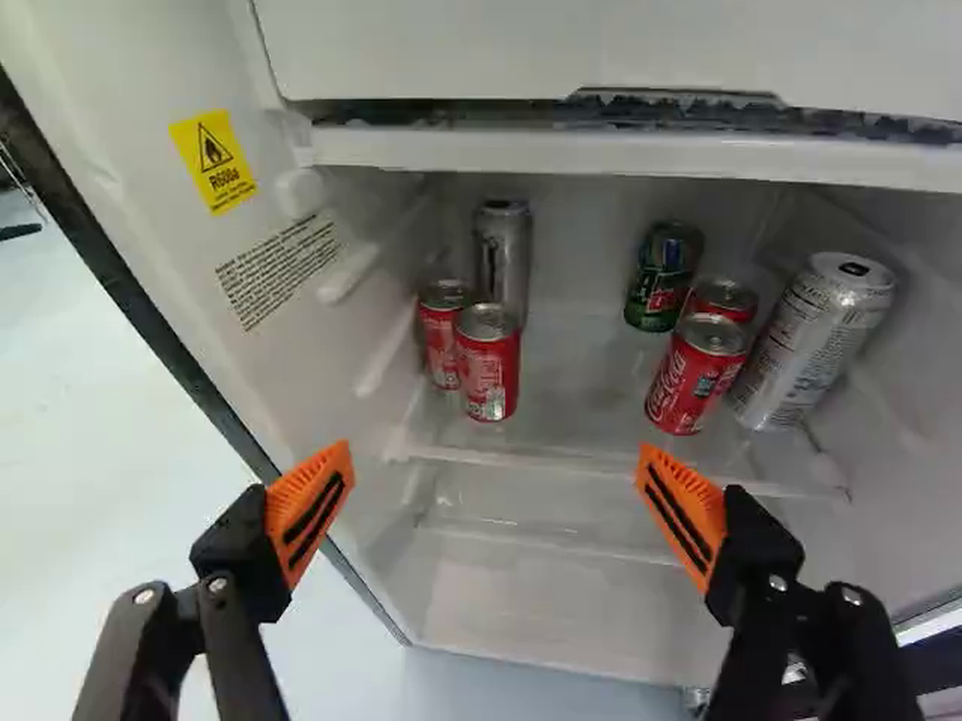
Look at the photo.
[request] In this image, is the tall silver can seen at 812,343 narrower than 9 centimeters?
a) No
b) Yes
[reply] b)
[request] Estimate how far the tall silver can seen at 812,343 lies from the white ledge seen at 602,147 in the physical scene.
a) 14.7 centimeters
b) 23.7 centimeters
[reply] b)
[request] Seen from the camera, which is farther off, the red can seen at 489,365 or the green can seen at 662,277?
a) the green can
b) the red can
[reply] a)
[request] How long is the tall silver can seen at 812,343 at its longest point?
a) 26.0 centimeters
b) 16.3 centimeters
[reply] b)
